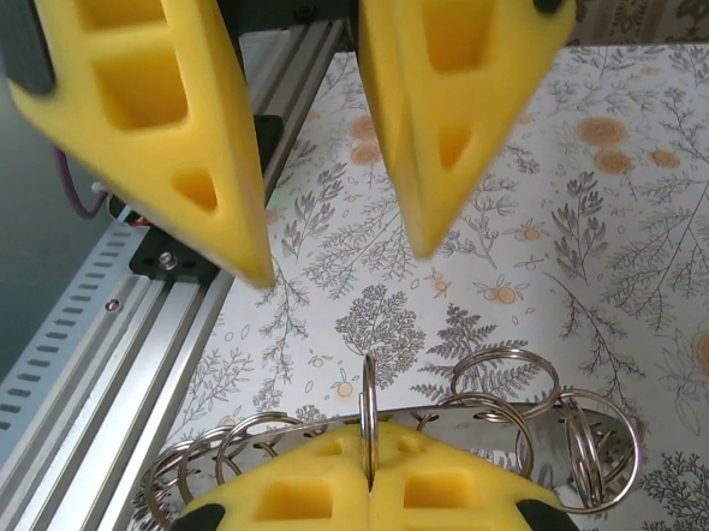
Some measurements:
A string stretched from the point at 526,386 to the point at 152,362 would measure 9 inches.
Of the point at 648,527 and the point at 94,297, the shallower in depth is the point at 648,527.
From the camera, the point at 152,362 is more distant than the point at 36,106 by 10 inches.
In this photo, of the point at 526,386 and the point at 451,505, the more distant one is the point at 526,386.
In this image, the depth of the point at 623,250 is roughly 12 inches.
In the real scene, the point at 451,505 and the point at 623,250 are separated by 12 inches, point to point.
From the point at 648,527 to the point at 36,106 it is 11 inches.
